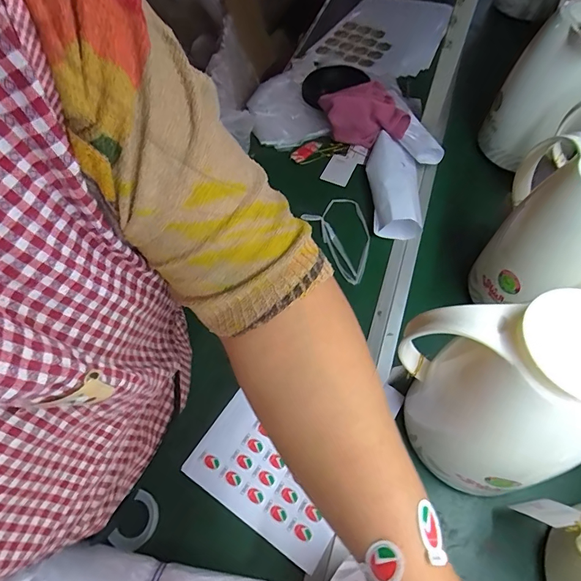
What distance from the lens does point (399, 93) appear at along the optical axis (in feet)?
2.687

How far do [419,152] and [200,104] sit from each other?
57.7cm

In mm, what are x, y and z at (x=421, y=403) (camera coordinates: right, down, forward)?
(152, 132, 467)

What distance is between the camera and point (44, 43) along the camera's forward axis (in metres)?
0.162

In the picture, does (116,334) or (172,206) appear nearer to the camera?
(172,206)

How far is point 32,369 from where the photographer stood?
190 mm

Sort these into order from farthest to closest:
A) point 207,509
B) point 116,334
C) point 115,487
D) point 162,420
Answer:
point 207,509
point 162,420
point 115,487
point 116,334

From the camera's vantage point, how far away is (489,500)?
463mm

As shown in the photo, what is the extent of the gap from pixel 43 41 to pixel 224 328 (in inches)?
7.13

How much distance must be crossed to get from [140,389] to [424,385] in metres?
0.313

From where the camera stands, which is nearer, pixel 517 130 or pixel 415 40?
pixel 517 130

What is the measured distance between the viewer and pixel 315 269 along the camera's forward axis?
272 mm

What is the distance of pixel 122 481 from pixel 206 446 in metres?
0.145

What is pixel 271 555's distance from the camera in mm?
436

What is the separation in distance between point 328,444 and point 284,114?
73.8 centimetres

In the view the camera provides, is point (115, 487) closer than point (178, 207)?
No

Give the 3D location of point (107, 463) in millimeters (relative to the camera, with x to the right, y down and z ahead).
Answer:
(-149, 140, 326)

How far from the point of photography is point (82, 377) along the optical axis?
21.9 cm

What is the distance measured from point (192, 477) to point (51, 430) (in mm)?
272

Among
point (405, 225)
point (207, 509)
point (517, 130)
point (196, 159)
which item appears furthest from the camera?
point (517, 130)

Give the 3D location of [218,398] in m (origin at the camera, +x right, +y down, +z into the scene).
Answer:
(-0.096, 0.144, 0.534)

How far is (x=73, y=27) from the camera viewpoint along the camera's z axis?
0.167 meters

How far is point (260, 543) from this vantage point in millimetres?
443
